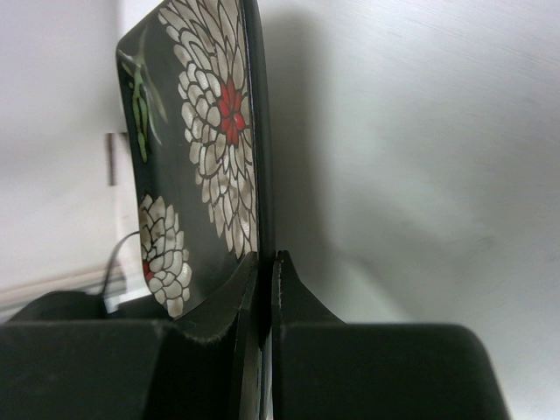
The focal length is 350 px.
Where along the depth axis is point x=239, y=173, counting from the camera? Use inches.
The camera is 6.5 in from point x=239, y=173.

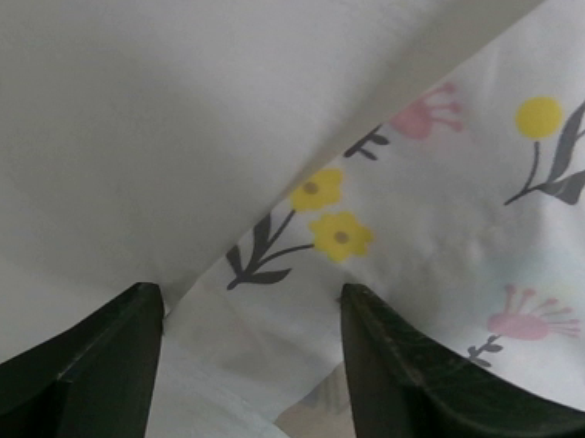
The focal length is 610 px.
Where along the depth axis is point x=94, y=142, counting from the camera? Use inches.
The camera is 5.5 in from point x=94, y=142.

